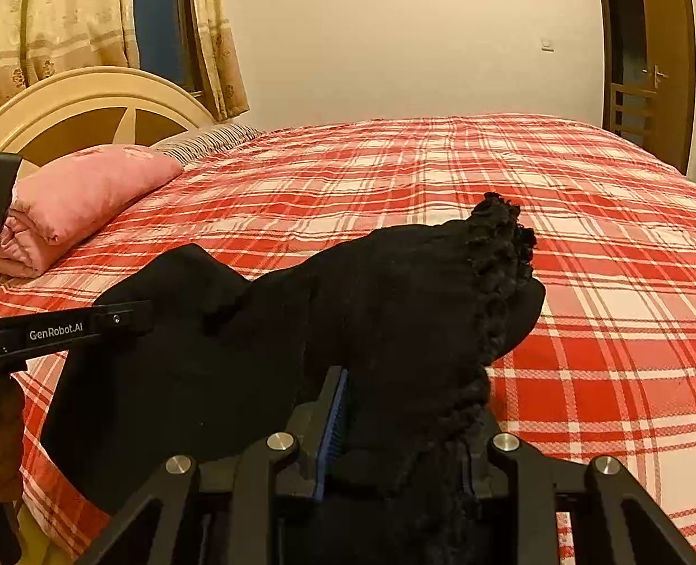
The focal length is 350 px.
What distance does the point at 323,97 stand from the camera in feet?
6.551

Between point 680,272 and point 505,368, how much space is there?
0.274 m

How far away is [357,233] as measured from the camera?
43.5 cm

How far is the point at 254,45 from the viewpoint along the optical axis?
1.800 meters

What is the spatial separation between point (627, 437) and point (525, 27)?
2.451 meters

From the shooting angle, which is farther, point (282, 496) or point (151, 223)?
point (151, 223)

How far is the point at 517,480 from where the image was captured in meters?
0.058

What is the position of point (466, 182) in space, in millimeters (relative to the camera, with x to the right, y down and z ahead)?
(189, -163, 520)

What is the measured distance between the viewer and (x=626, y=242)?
31.9 centimetres

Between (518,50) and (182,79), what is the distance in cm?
206.1

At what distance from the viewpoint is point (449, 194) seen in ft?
1.605

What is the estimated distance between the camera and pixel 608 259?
29.5cm

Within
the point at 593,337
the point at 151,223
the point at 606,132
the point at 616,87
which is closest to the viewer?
the point at 593,337

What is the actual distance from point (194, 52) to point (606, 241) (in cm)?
212.9

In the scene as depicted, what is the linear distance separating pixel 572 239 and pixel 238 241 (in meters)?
0.438

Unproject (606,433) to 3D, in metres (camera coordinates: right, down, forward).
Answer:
(0.155, 0.094, 0.152)

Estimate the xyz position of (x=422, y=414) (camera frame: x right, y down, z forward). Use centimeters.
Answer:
(2.0, 3.6, 8.8)

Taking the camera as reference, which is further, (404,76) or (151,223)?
(404,76)

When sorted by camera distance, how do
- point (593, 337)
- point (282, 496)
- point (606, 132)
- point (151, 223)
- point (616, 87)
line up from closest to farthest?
point (282, 496)
point (593, 337)
point (151, 223)
point (606, 132)
point (616, 87)

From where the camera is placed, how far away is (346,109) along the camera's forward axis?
6.676 feet

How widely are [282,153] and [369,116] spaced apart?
4.343ft

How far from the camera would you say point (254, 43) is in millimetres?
1793

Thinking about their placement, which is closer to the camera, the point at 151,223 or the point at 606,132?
the point at 151,223
